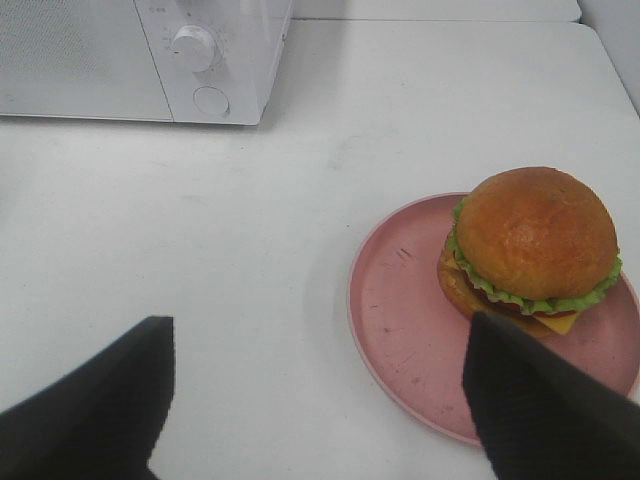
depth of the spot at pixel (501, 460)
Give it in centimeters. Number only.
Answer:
10.3
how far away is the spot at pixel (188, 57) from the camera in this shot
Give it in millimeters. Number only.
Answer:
446
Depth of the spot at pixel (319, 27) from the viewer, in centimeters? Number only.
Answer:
66.7
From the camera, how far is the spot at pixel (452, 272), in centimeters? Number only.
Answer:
37.6
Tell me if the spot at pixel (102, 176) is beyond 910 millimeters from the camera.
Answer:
no
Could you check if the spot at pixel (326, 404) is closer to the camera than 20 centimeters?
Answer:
no
